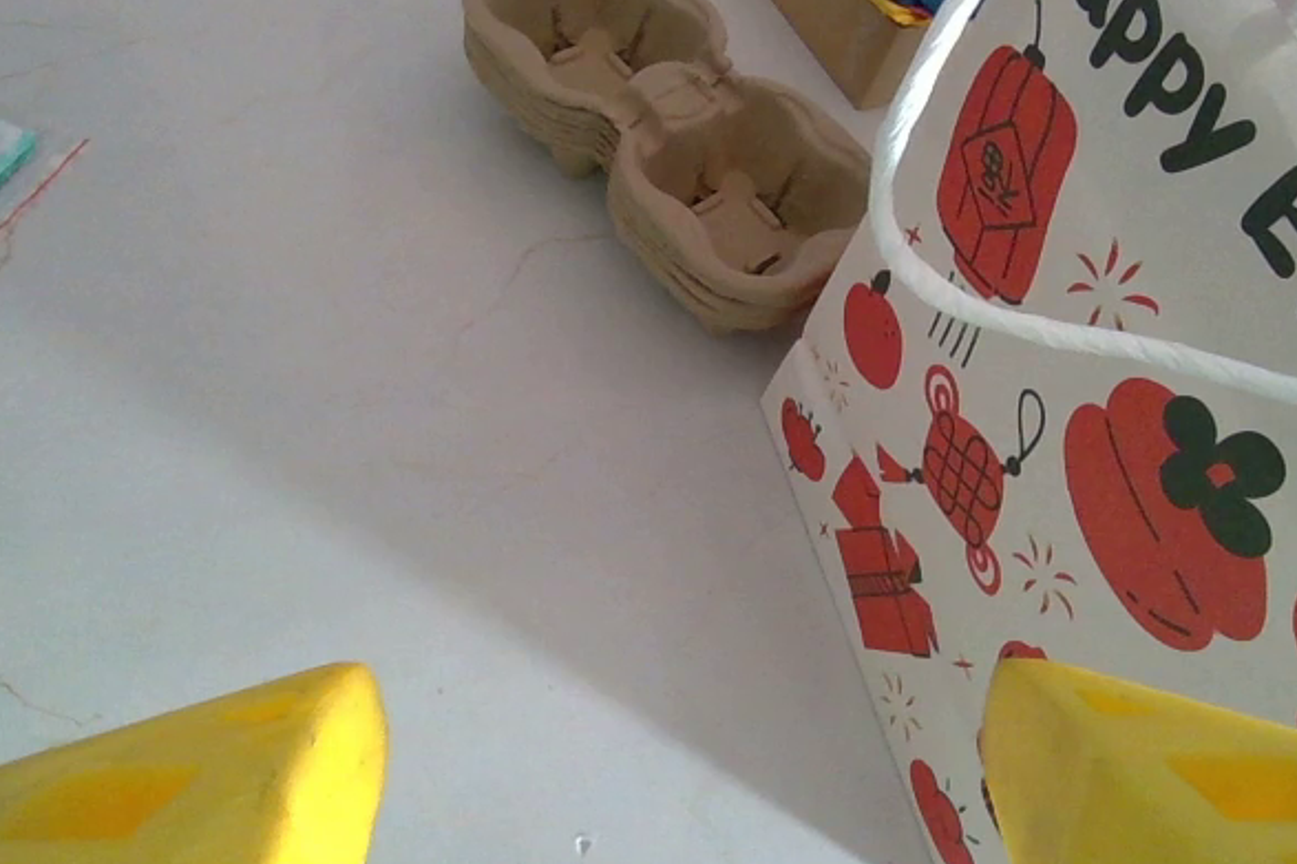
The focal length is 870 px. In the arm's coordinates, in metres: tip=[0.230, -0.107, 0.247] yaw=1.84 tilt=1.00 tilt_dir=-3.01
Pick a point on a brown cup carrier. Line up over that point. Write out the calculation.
Brown cup carrier: pixel (739, 186)
Spot straight below the gripper: (538, 833)
Gap right in the image ≈ 0.070 m
Gap up in the image ≈ 0.266 m
Image right, in the arm's axes = (cos(yaw), sin(yaw)) = (cos(1.84), sin(1.84)) = (-0.266, 0.964)
Image up, in the arm's axes = (-sin(yaw), cos(yaw)) = (-0.964, -0.266)
Move = gap right × image right + gap up × image up = 0.070 × (-0.266, 0.964) + 0.266 × (-0.964, -0.266) = (-0.275, -0.003) m
New position = tip + move = (0.230, -0.107) + (-0.275, -0.003) = (-0.045, -0.110) m
Length of the move = √((-0.275)² + (-0.003)²) = 0.275 m
Lined up before the move (within 0.02 m)? 0.275 ≥ 0.02, so no
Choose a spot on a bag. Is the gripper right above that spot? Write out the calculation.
Bag: pixel (1072, 405)
Spot straight below the gripper: (538, 833)
Gap right in the image ≈ 0.103 m
Gap up in the image ≈ 0.077 m
Image right, in the arm's axes = (cos(yaw), sin(yaw)) = (cos(1.84), sin(1.84)) = (-0.266, 0.964)
Image up, in the arm's axes = (-sin(yaw), cos(yaw)) = (-0.964, -0.266)
Move = gap right × image right + gap up × image up = 0.103 × (-0.266, 0.964) + 0.077 × (-0.964, -0.266) = (-0.102, 0.079) m
New position = tip + move = (0.230, -0.107) + (-0.102, 0.079) = (0.128, -0.028) m
Length of the move = √((-0.102)² + 0.079²) = 0.129 m
Lined up (within 0.02 m)? 0.129 ≥ 0.02, so no
